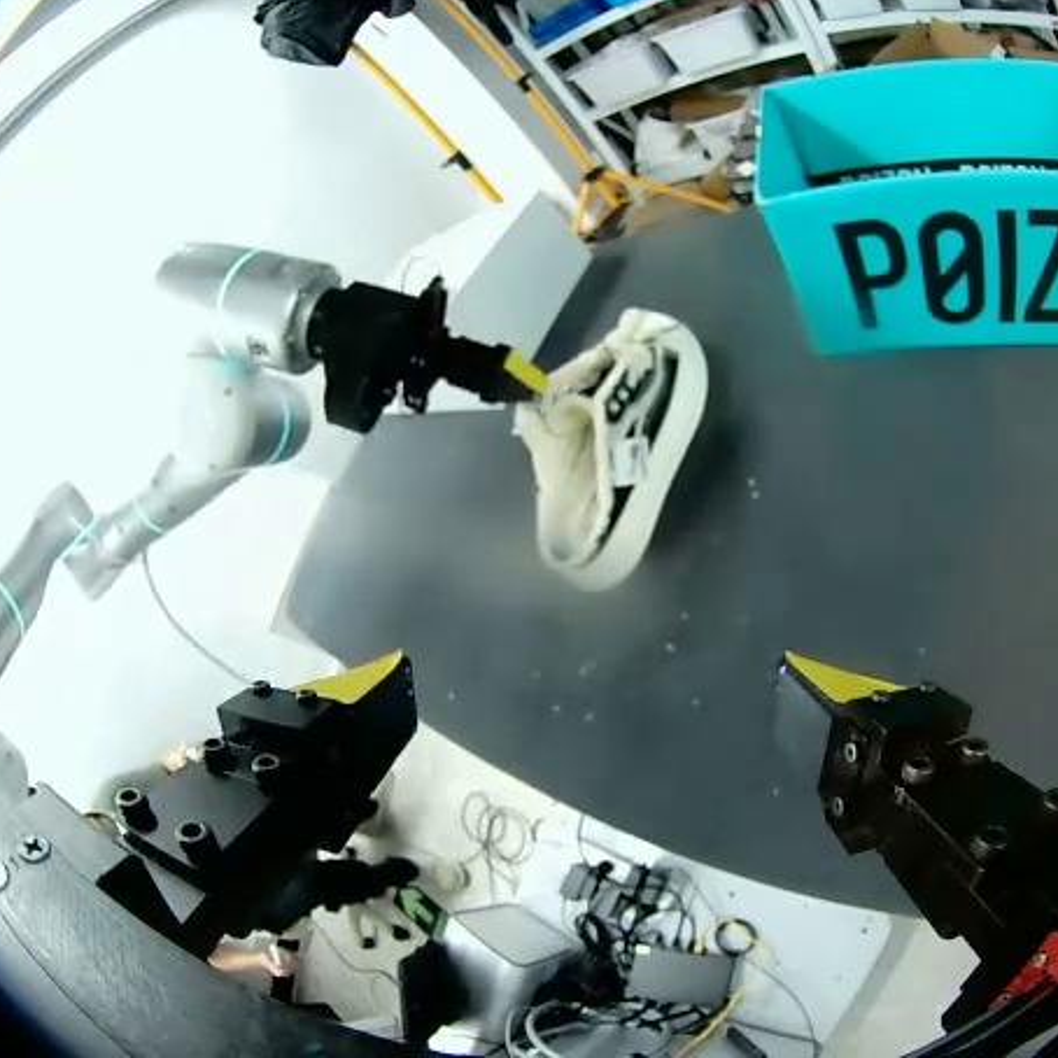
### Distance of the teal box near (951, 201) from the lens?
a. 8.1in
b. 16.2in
a

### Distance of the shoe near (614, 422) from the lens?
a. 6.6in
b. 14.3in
b

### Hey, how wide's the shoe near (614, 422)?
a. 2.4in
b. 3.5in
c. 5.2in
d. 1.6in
c

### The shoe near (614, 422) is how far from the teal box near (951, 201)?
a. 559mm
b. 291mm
b

